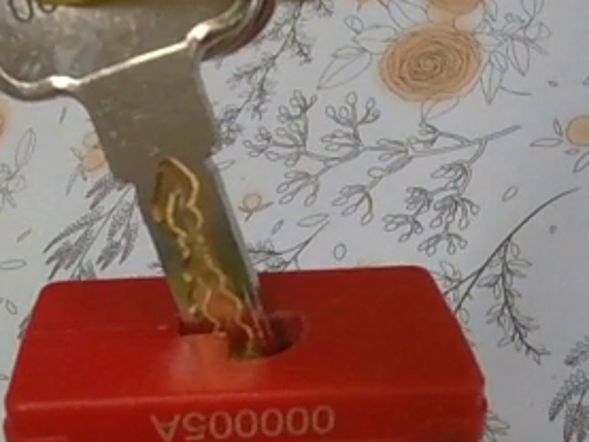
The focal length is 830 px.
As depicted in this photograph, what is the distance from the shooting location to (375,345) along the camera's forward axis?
68 mm

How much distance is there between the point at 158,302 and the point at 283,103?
0.883 ft

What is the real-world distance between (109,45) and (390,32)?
29.4cm

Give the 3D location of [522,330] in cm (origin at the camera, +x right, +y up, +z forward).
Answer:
(7.1, -3.4, 26.6)

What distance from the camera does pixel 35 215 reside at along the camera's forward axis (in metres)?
0.336

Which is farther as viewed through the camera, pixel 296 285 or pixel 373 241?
pixel 373 241

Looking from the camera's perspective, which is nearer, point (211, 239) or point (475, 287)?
point (211, 239)

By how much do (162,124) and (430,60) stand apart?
0.281 meters

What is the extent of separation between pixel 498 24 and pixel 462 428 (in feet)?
0.954

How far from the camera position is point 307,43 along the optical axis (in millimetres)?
351

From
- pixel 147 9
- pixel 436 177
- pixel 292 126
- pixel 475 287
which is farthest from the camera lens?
pixel 292 126

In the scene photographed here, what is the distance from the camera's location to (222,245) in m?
0.066

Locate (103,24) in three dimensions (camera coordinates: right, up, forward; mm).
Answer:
(-14, 15, 62)

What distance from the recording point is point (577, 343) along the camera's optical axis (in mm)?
260

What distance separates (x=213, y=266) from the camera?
0.066 meters

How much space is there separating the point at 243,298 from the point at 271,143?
26.3 cm

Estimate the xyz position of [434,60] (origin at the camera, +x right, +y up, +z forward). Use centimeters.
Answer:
(5.5, 6.3, 33.1)

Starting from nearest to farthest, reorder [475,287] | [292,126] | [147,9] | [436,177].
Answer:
[147,9] → [475,287] → [436,177] → [292,126]

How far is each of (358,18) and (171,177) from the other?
301mm

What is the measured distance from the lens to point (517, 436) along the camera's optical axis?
250mm

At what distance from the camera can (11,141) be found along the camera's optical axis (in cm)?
36.1

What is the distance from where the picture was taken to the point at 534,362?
0.260 metres

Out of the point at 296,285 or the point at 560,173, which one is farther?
the point at 560,173
